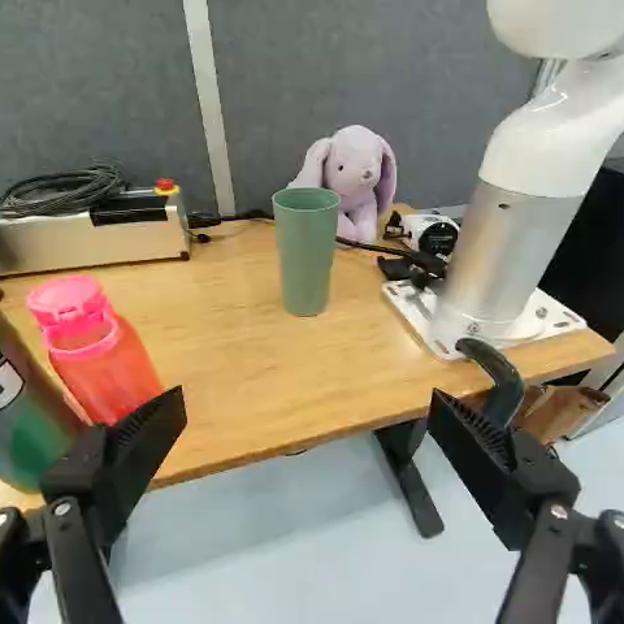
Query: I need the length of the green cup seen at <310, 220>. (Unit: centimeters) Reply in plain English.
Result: Taking its longest dimension, the green cup seen at <310, 220> measures about 18.2 centimeters.
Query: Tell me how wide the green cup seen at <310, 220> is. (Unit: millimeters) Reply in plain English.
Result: Edge to edge, the green cup seen at <310, 220> spans 74 millimeters.
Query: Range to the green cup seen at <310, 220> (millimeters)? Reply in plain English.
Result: The green cup seen at <310, 220> is at a depth of 376 millimeters.
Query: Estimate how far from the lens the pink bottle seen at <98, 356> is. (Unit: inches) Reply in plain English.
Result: The estimated depth of the pink bottle seen at <98, 356> from the camera is 9.8 inches.
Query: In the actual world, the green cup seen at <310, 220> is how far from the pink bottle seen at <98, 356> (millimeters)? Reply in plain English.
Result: Going straight from the green cup seen at <310, 220> to the pink bottle seen at <98, 356> covers 262 millimeters.
